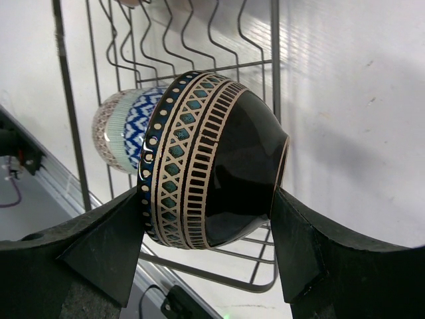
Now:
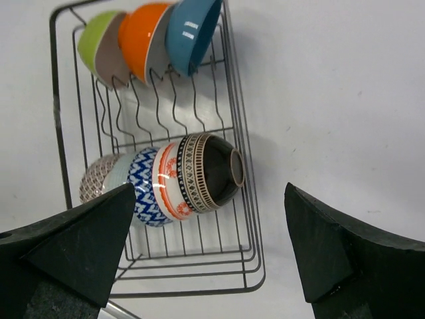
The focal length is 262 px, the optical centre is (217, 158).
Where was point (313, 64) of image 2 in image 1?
out of view
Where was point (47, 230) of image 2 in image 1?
on the gripper
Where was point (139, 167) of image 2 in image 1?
[136, 114]
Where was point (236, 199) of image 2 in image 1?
hidden
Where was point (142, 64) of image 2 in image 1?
out of view
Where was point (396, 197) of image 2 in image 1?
out of view
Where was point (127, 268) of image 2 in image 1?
hidden
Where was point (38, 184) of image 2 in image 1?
[80, 115]
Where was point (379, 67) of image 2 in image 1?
out of view
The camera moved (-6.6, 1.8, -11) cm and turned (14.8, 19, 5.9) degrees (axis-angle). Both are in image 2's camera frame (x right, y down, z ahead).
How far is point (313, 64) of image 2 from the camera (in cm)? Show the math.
Same point in image 1: out of view, so can't triangulate
Depth by eye ≈ 41.1 cm
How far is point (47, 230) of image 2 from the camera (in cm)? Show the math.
Same point in image 1: it moves with the camera, so can't triangulate
Depth by eye ≈ 8.2 cm
